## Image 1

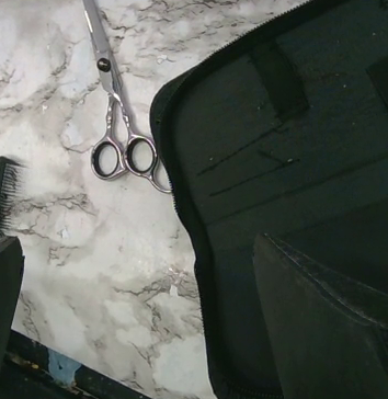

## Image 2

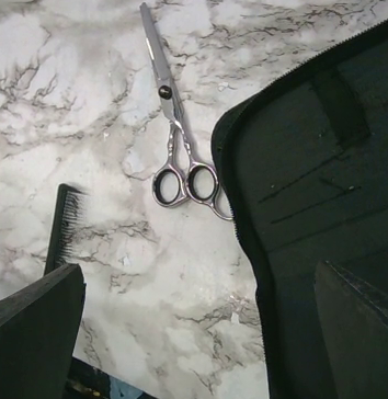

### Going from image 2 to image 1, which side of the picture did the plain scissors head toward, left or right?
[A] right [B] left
B

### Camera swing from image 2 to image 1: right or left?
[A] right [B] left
A

